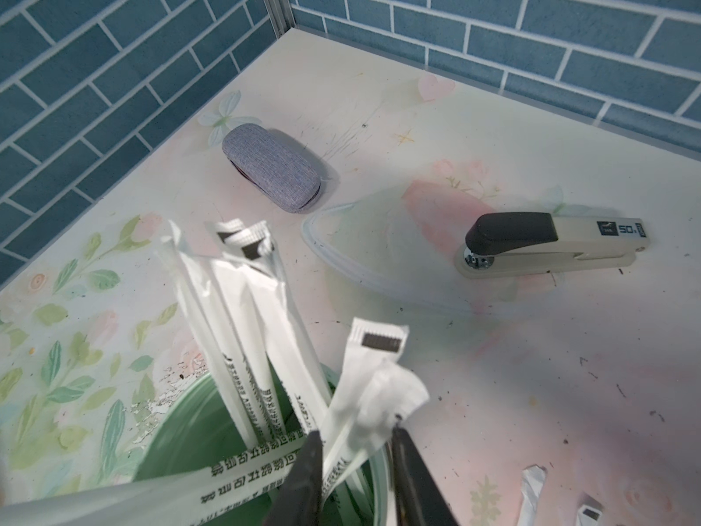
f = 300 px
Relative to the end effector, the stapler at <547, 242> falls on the right.
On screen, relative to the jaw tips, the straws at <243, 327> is higher.
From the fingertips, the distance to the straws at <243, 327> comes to 2.0 inches.
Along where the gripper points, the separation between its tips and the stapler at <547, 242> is 6.6 inches.
